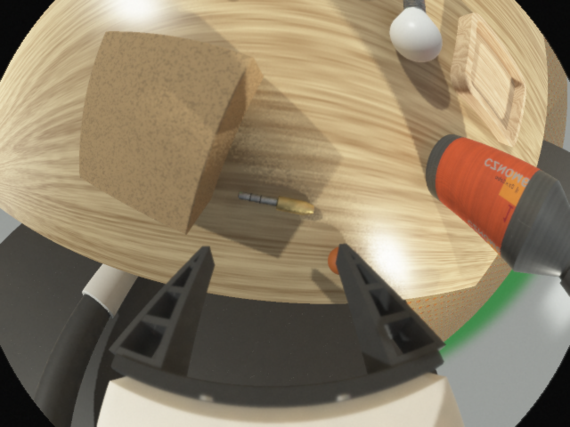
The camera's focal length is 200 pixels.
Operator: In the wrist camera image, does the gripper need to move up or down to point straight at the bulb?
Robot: up
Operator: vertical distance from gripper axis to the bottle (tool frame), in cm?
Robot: up by 3.5cm
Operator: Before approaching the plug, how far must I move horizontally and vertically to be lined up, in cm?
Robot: right by 0.5cm and up by 0.5cm
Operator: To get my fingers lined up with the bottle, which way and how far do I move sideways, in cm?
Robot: right by 12.9cm
